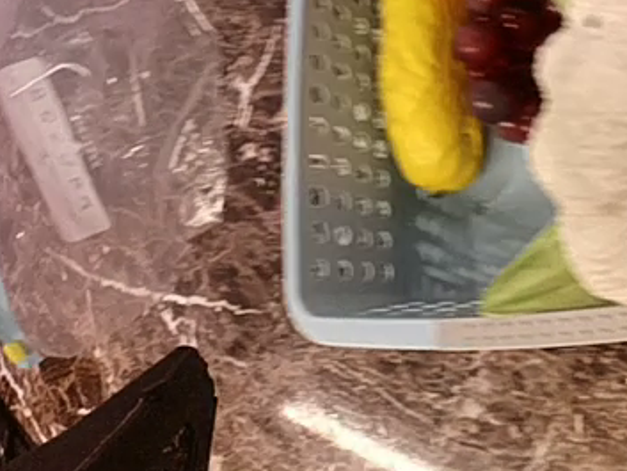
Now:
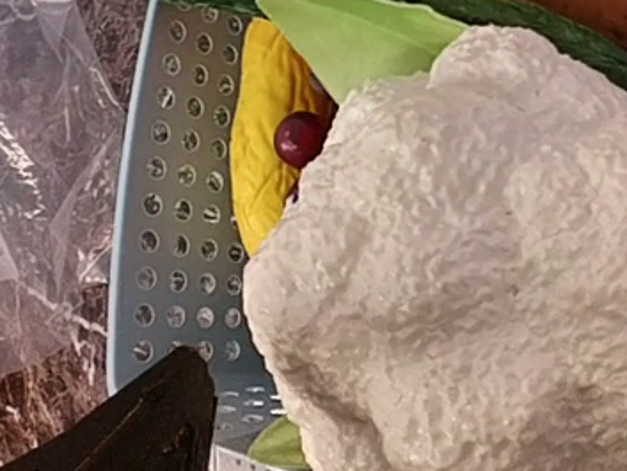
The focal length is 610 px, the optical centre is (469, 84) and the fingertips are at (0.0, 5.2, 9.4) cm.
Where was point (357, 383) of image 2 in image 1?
out of view
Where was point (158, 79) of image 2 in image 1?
[313, 13]
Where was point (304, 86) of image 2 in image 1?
[455, 9]
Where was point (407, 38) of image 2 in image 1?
out of view
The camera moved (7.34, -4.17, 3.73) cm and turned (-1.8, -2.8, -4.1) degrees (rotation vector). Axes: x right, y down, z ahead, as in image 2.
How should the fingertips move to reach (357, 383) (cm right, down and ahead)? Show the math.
In image 1: out of view, so can't triangulate
Estimated depth ≈ 8.8 cm
Right of the camera ≈ -1.8 cm
Down from the camera ≈ 4.7 cm
From the fingertips = (right, down, depth) - fingertips = (-1.8, 4.7, 8.8) - (0.0, 5.2, 9.4) = (-1.8, -0.5, -0.6) cm
Between the fingers? yes
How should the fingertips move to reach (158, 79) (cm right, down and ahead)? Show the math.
In image 1: (313, 13)
Lens distortion: too large to triangulate
Estimated depth ≈ 23.0 cm
Right of the camera ≈ -12.9 cm
Down from the camera ≈ -0.2 cm
From the fingertips = (right, down, depth) - fingertips = (-12.9, -0.2, 23.0) - (0.0, 5.2, 9.4) = (-12.9, -5.4, 13.6) cm
Between the fingers? no
